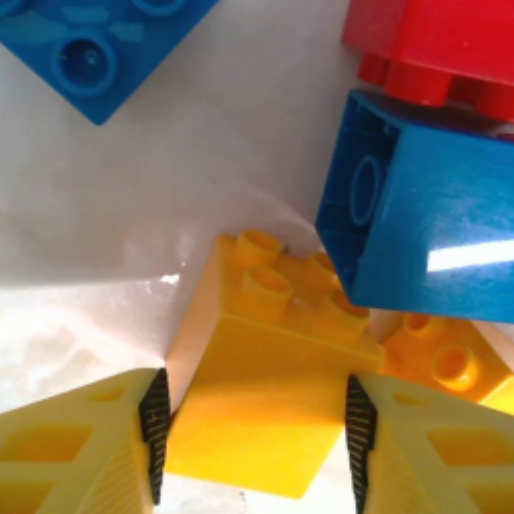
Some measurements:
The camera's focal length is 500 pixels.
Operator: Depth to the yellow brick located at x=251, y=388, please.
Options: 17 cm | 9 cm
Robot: 9 cm
